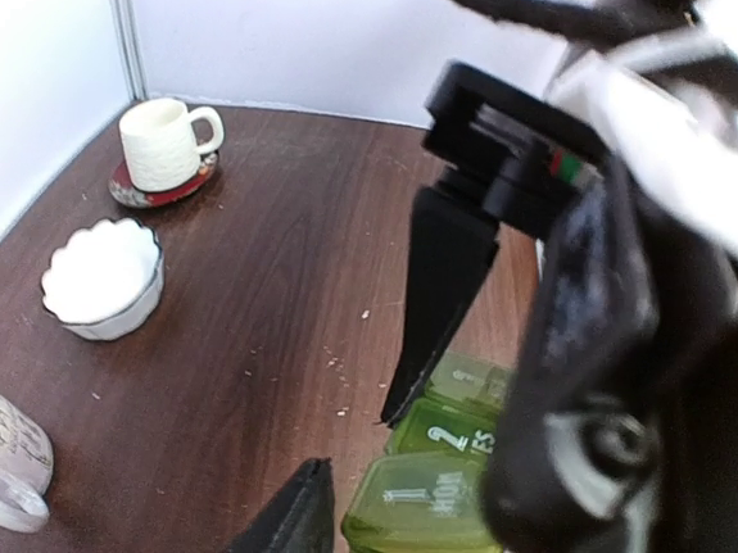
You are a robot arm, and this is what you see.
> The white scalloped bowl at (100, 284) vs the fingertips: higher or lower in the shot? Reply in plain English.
In the shot, the white scalloped bowl at (100, 284) appears higher than the fingertips.
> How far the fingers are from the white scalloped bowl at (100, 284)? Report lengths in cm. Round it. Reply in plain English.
Straight-line range from the fingertips to the white scalloped bowl at (100, 284): 44 centimetres.
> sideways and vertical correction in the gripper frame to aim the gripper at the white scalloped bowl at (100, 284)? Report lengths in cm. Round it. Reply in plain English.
To center the white scalloped bowl at (100, 284) on the tool axis, the gripper moves 34 centimetres to the left and 9 centimetres down.
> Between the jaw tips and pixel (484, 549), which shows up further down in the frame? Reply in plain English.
Pixel (484, 549) is further down in the frame.
